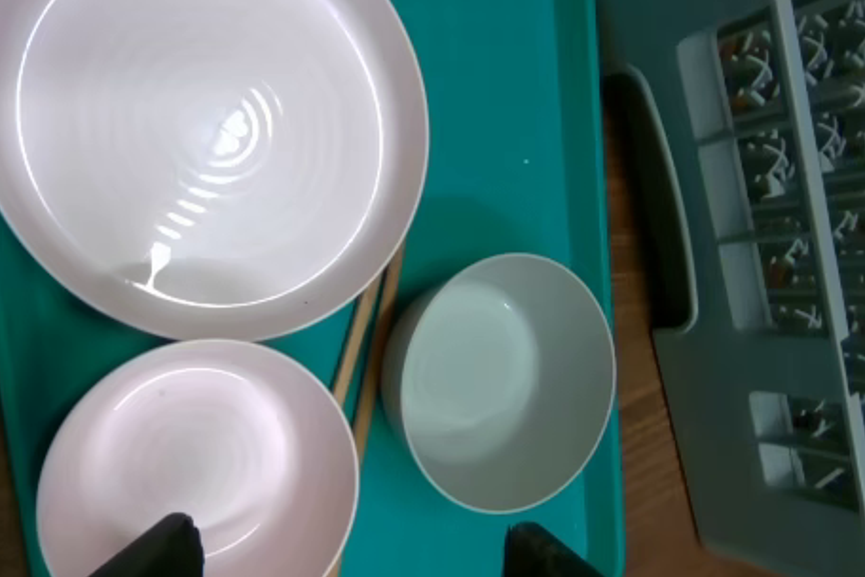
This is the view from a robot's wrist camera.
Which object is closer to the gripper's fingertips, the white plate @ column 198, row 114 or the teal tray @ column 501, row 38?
The white plate

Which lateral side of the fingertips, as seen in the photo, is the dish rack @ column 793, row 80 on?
Right

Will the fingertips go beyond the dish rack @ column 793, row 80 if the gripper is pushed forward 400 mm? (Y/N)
Y

